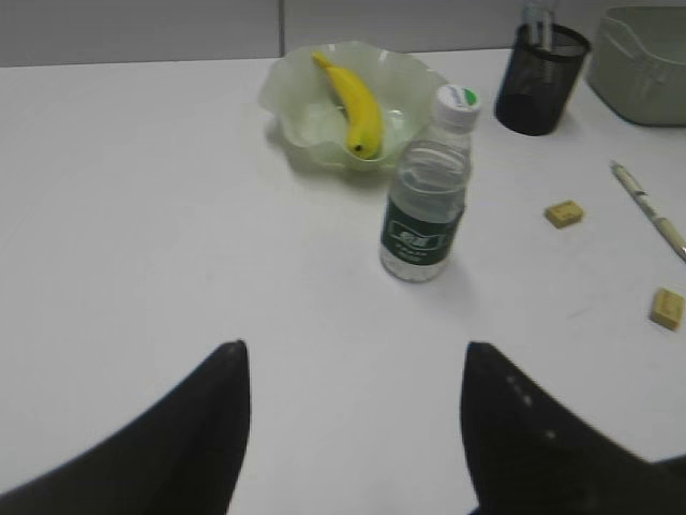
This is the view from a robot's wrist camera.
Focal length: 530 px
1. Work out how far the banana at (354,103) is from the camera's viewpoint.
Maybe 573 mm.
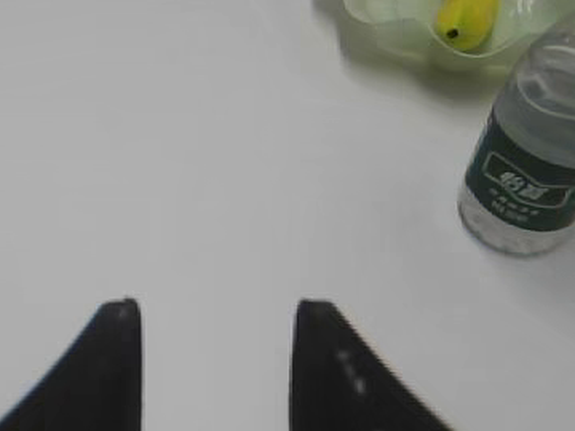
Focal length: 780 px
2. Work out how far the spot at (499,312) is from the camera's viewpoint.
Maybe 426 mm.
